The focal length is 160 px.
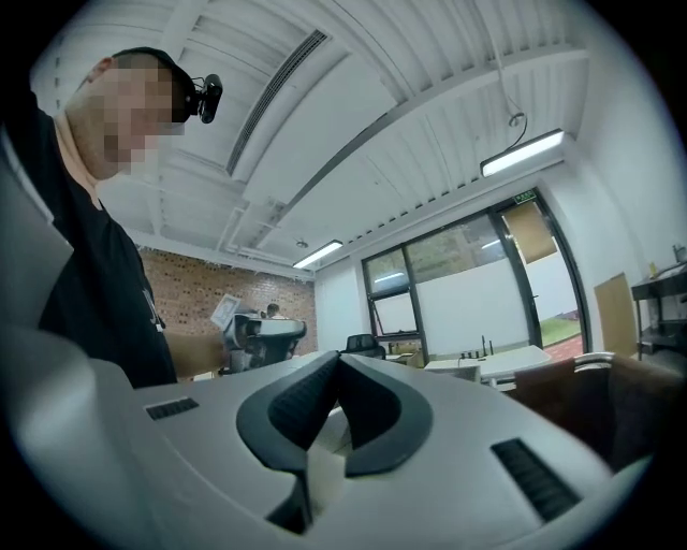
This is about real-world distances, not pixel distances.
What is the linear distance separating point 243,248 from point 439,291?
3.329 m

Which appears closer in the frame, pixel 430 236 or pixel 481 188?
pixel 481 188

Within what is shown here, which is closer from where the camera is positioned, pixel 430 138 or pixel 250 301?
pixel 430 138

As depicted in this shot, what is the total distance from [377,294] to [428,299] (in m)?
0.907

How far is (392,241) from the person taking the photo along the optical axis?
283.1 centimetres

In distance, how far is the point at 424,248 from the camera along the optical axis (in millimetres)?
2565

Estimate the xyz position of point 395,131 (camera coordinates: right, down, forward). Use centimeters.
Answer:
(44.9, -125.6, 111.7)

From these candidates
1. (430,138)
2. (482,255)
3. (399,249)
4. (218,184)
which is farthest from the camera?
(399,249)

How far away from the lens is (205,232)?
220.6 cm

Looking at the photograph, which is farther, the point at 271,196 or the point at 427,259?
the point at 427,259

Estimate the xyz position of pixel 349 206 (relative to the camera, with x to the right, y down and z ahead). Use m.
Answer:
(0.070, -0.961, 2.199)

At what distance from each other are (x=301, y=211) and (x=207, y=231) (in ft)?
5.513

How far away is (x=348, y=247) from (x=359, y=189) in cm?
137.2

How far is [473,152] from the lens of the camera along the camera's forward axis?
1295mm

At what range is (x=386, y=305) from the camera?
282.2 cm

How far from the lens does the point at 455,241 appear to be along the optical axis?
2.235 m

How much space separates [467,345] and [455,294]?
2.453 ft

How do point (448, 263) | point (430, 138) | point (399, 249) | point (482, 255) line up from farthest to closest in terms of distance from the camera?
1. point (399, 249)
2. point (448, 263)
3. point (482, 255)
4. point (430, 138)

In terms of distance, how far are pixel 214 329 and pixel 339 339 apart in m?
2.338

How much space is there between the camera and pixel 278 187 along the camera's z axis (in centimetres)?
140.3

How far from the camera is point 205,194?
1563mm

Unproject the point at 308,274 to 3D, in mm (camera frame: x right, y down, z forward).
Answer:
(-865, 0, 3851)

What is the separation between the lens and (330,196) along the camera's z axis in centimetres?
197.3
